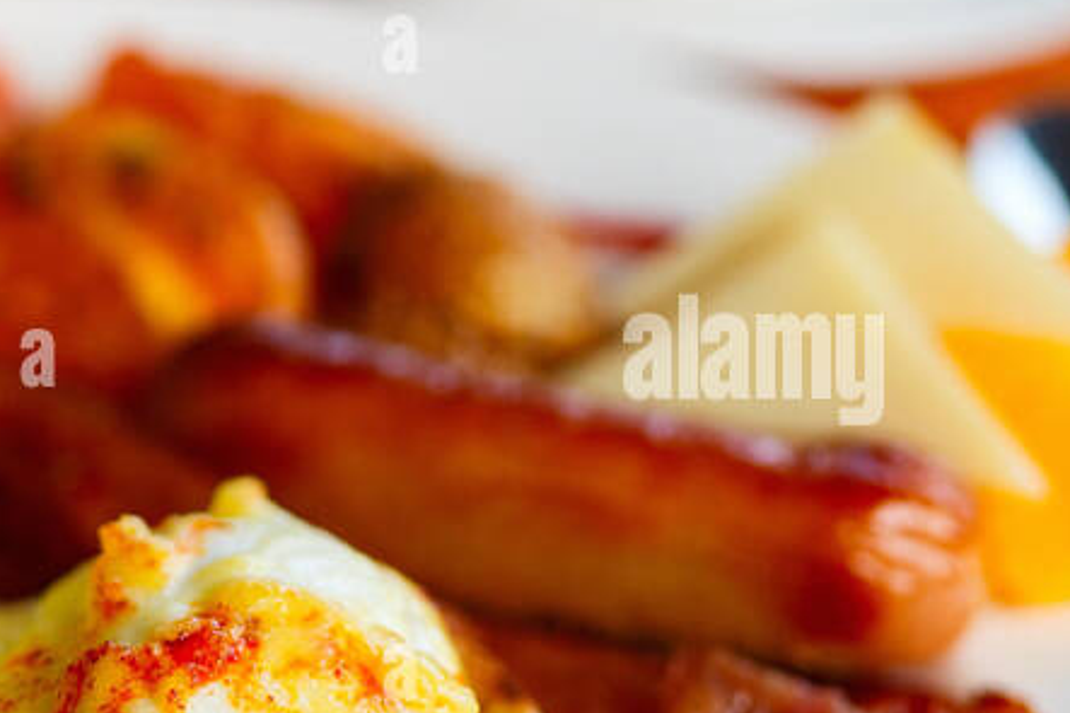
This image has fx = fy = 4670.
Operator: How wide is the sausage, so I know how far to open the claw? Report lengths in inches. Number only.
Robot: 1.0
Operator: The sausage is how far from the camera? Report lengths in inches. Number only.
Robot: 20.8
